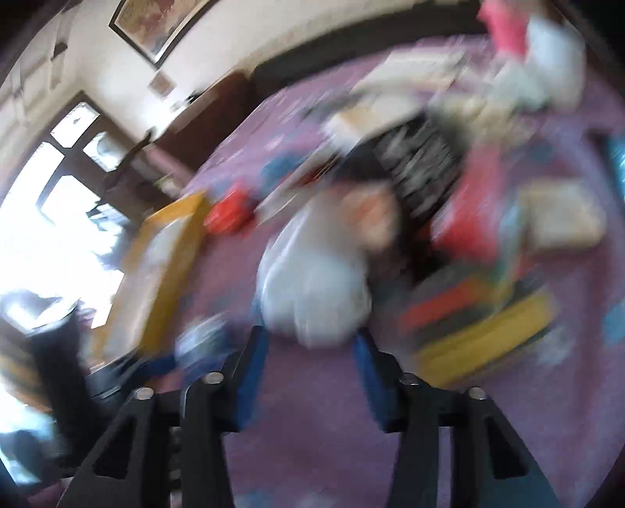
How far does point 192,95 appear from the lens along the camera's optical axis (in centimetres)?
164.6

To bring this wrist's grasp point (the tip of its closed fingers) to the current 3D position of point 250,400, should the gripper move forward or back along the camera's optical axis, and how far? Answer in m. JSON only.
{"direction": "back", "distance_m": 0.053}

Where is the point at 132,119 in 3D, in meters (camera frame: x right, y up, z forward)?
(-2.273, 1.941, 1.998)

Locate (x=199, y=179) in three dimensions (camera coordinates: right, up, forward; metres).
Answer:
(-0.255, 0.209, 0.488)

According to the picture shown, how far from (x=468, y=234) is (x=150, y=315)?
0.311m

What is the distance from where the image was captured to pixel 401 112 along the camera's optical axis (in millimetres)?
98

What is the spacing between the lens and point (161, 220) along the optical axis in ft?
1.365

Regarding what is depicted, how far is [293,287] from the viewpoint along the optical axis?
0.426ft

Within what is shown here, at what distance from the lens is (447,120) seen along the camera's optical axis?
0.461 ft

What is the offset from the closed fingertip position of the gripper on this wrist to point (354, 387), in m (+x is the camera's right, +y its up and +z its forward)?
(0.026, -0.034, 0.000)

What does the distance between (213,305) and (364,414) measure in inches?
7.22

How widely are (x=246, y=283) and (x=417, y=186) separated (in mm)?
175

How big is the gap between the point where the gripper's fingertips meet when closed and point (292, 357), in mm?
43

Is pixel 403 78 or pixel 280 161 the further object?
pixel 403 78

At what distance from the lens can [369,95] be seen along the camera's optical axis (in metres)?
0.299

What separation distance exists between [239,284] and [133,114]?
3377 mm

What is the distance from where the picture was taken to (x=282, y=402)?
0.147m

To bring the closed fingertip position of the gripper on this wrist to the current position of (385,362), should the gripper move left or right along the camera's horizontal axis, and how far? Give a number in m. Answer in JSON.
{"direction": "right", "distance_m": 0.030}

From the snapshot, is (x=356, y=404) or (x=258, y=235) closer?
(x=356, y=404)

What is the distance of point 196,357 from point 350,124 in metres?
0.191

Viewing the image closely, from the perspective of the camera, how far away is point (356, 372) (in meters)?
0.134

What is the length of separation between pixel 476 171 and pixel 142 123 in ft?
11.393

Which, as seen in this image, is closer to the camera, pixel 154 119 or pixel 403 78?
pixel 403 78

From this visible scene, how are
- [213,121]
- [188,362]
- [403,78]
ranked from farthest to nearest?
[213,121], [403,78], [188,362]

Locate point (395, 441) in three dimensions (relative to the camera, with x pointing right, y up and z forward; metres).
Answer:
(0.047, -0.094, 0.100)

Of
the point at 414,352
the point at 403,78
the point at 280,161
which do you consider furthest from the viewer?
the point at 403,78

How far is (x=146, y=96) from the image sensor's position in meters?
1.672
